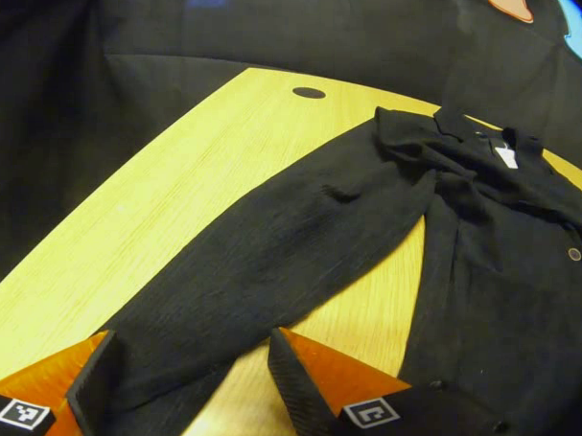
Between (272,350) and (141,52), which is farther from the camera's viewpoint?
(141,52)

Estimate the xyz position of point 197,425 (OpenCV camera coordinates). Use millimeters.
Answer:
(-30, 99, 94)

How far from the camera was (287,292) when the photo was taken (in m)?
0.153

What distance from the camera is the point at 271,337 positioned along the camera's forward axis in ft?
0.424

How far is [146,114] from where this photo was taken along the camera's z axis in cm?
71.0

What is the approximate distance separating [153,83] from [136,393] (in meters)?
0.788

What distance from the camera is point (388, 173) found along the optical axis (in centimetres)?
24.9

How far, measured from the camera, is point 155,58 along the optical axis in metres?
0.609

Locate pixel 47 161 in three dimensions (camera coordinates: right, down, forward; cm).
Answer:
(-48.0, -13.3, 45.6)

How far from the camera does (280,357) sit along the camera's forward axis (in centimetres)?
11.7

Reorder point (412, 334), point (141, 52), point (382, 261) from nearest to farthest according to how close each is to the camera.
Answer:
point (412, 334)
point (382, 261)
point (141, 52)

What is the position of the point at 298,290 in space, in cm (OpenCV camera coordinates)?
(0.5, 4.3, 15.6)

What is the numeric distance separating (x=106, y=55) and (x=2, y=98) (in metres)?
0.383

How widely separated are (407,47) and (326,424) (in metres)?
0.712

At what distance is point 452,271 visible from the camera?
18.0 centimetres

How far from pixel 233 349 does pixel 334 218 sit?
0.370ft

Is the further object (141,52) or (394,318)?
(141,52)

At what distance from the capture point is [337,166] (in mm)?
245

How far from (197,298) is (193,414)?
2.53 inches

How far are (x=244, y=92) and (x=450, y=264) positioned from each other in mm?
352

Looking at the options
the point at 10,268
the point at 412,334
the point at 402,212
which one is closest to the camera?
the point at 412,334

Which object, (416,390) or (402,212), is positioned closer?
(416,390)

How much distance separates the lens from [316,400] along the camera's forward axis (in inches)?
3.28
